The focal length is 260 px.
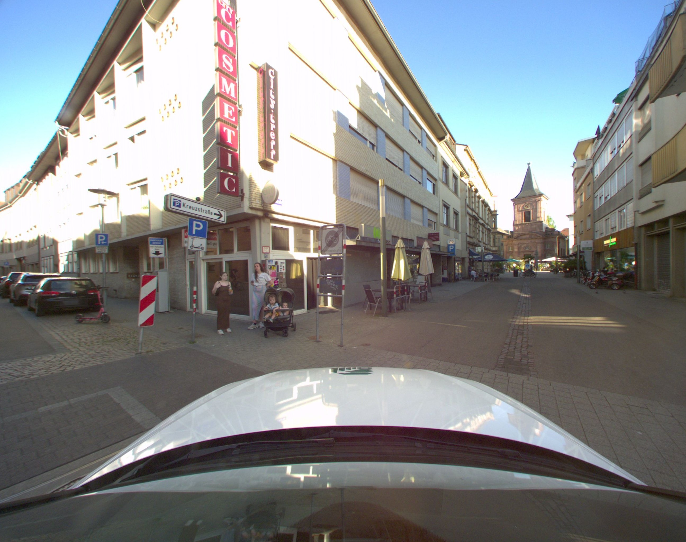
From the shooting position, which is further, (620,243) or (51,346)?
(620,243)

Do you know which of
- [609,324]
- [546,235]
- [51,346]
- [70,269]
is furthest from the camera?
[546,235]

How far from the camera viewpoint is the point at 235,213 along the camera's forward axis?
7028 millimetres

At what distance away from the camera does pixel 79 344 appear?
5.81 meters

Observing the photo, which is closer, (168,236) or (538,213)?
(168,236)

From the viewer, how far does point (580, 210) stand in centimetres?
3242

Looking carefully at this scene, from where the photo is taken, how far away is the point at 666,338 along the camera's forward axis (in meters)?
5.36

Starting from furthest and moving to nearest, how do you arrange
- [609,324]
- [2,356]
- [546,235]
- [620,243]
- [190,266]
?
[546,235], [620,243], [190,266], [609,324], [2,356]

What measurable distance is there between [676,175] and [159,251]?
18.3 m

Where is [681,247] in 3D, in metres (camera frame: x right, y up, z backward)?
(15.07, 1.00, -11.58)

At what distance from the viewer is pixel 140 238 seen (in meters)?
11.6

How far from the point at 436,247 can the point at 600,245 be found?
15.8 m

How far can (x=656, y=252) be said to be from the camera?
1436 centimetres

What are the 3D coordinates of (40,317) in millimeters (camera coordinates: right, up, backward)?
(-11258, -1745, -9391)

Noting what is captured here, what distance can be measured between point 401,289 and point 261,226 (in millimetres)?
5479

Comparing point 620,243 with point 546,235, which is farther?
point 546,235

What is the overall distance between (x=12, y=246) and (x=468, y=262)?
2732 inches

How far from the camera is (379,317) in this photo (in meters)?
8.24

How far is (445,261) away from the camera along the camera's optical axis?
25.7 m

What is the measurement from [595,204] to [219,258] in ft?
108

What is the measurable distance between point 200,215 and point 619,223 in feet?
84.8

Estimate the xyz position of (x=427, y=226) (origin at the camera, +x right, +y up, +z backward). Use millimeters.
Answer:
(5892, 3146, -19000)

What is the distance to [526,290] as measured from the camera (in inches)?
683
